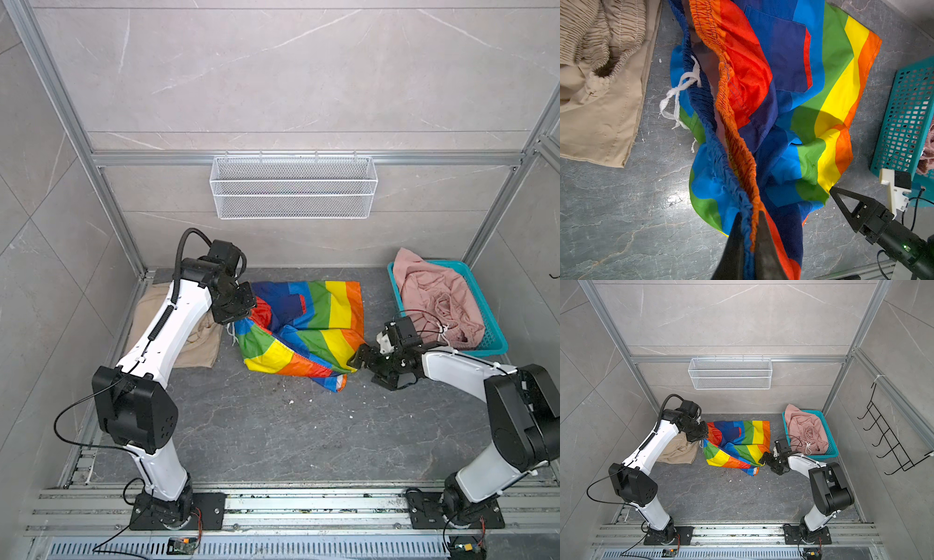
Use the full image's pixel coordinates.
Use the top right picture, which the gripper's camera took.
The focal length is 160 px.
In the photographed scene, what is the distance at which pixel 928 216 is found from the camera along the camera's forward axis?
552 millimetres

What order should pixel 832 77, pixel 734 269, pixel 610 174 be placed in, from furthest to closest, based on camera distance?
pixel 832 77 > pixel 610 174 > pixel 734 269

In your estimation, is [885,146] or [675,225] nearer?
[675,225]

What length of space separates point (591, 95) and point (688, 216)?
0.746 feet

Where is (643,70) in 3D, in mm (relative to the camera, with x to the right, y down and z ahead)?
(-151, -96, 231)

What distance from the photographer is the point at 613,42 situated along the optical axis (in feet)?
0.659

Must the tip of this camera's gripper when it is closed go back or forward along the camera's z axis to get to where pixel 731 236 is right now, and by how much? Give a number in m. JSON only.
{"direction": "back", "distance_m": 0.021}

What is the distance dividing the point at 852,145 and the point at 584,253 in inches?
22.78

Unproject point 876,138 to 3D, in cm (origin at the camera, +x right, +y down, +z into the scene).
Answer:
(37.1, -0.5, 43.9)

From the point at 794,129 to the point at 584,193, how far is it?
0.363 metres

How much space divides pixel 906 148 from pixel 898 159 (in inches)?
1.24

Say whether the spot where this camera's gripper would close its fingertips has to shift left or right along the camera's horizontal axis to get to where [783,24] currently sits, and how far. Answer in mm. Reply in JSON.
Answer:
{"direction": "right", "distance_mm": 64}

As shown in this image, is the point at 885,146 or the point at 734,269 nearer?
the point at 734,269

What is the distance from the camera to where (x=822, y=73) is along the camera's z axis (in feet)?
1.047

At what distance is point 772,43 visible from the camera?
0.892ft

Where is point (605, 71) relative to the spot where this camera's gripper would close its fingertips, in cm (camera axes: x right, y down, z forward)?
(-17.1, -12.4, 9.4)

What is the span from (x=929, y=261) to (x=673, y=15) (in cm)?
55.3

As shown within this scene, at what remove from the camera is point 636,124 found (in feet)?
0.773

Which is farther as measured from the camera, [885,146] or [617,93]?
[885,146]

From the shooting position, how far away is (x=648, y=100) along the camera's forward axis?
0.241 m

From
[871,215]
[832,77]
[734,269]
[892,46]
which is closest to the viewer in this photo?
[734,269]

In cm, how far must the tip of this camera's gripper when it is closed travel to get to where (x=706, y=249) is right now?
29.2

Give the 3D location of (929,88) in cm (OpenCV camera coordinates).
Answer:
(40.8, -10.9, 33.7)

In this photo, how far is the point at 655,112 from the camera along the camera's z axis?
248 mm

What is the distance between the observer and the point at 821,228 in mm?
434

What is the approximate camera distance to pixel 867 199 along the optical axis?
0.299 metres

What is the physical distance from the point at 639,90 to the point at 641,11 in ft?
0.312
